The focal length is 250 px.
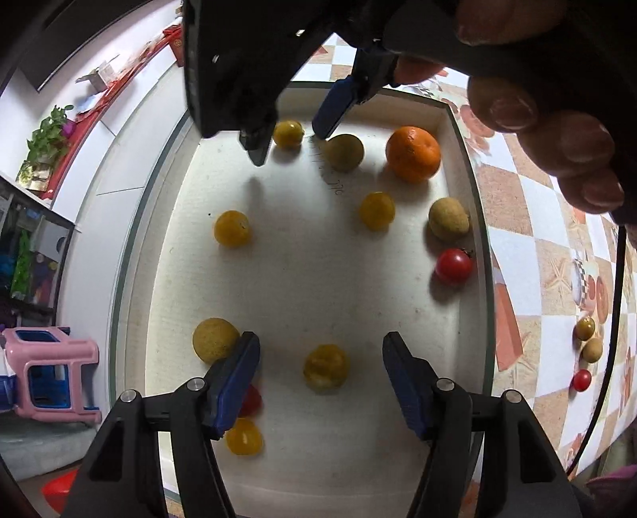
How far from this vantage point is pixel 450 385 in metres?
0.069

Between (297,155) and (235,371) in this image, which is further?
(297,155)

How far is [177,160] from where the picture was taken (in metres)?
0.151

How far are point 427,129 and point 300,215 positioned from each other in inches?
5.56

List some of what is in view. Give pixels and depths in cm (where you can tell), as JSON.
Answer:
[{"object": "red tomato", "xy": [581, 380]}, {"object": "tan fruit", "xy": [215, 339], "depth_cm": 11.0}, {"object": "desk", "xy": [529, 222], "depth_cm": 15.5}, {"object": "yellow fruit", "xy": [325, 366], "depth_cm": 11.9}, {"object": "white box", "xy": [464, 173], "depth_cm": 13.6}]

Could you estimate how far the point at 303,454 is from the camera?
116 millimetres

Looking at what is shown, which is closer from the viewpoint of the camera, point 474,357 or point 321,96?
point 474,357

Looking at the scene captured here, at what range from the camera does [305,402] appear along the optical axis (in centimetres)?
12.4

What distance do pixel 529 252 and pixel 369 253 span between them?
144 mm

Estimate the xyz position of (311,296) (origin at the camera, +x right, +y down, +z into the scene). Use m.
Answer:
(-0.006, 0.014, 0.139)

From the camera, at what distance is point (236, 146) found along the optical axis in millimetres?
168

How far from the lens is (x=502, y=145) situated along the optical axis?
17.7 cm

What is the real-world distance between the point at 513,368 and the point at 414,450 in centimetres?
9.2

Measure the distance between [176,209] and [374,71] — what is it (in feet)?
0.531

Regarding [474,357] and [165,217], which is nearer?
[474,357]

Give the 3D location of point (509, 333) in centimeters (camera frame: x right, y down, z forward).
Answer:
(13.5, 4.4, 13.5)

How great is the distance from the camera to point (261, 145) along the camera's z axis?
12.6 cm

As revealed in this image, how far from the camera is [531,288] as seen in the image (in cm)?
14.1
